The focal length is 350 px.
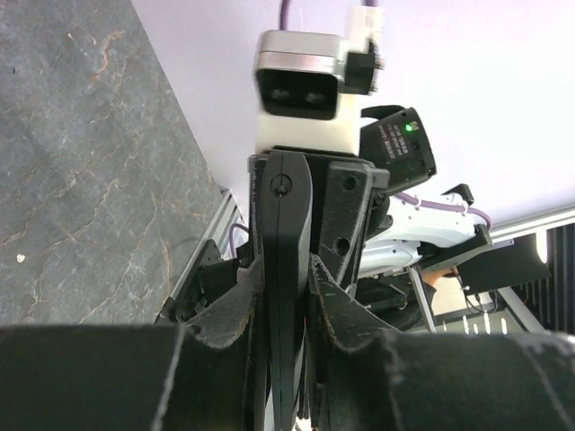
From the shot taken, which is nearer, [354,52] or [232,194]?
[354,52]

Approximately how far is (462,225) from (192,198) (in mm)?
424

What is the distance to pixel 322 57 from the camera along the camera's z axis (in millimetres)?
162

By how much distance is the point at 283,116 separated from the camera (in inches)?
7.71

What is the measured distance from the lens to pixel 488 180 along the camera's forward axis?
2.539 feet

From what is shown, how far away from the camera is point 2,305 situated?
0.830 ft

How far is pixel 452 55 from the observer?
2.161 ft

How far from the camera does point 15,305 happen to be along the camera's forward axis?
26.2cm

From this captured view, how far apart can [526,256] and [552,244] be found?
272.5 centimetres

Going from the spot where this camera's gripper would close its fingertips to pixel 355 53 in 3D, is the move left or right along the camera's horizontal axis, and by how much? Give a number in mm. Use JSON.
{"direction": "right", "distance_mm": 32}

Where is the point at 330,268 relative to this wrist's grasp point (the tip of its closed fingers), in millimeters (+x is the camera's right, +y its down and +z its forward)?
(21, 7, 31)

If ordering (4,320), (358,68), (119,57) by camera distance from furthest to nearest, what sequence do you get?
1. (119,57)
2. (4,320)
3. (358,68)

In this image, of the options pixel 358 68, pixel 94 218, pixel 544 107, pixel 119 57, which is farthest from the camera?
pixel 544 107

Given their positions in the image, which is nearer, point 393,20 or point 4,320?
point 4,320

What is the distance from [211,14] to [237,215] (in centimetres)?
40.3

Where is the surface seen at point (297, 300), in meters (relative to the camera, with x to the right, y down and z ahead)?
(0.001, 0.025, 0.104)

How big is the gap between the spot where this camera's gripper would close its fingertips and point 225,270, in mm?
386

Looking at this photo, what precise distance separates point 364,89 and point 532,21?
0.665 m

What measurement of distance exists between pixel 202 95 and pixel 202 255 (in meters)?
0.329

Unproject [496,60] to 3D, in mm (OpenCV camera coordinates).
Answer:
(384, -295, 659)

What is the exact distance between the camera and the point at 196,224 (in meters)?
0.597

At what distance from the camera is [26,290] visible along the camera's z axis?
0.897 feet

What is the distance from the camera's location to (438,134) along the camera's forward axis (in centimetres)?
72.8

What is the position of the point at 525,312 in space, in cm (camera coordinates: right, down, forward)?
(242.7, 100.2, 364.6)

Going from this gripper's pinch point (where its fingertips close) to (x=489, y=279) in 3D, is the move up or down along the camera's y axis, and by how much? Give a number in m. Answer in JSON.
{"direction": "down", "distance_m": 0.154}

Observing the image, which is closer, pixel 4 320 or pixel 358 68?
pixel 358 68

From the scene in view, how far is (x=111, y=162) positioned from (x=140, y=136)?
3.69 inches
